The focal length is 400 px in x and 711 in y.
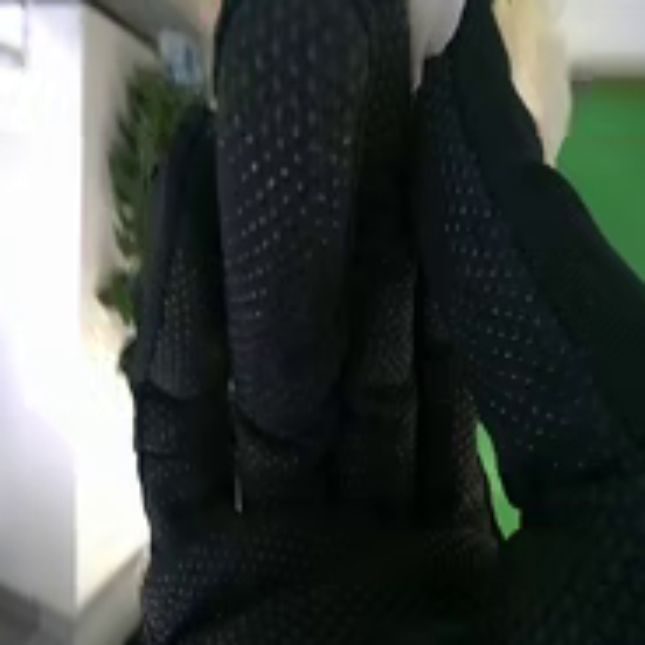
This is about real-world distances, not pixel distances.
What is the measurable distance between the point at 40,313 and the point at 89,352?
0.335m

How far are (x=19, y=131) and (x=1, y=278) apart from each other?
0.575 meters

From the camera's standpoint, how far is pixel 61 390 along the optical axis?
8.480ft

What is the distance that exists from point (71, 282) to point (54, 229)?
227 millimetres

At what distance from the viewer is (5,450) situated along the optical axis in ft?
8.754

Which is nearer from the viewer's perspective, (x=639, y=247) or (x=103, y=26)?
(x=639, y=247)

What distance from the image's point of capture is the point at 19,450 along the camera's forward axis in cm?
265.1

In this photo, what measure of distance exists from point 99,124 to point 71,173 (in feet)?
0.861

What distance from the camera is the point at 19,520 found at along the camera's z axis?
8.810ft

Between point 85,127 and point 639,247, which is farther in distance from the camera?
point 85,127

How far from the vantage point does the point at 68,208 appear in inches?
99.08

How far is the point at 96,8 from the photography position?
2.512m

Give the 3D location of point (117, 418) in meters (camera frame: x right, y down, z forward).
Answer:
(-1.520, 0.401, 2.906)

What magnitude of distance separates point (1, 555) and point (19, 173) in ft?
4.916

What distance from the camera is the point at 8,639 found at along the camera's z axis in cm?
263.2

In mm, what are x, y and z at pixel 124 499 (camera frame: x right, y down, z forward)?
(-1528, 767, 3034)

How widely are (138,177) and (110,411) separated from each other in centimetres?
97.7

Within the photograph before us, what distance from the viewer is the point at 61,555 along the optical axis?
2.658 meters

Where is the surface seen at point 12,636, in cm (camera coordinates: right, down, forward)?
(-209.9, 119.4, 265.3)

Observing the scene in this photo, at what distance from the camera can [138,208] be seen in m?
2.803
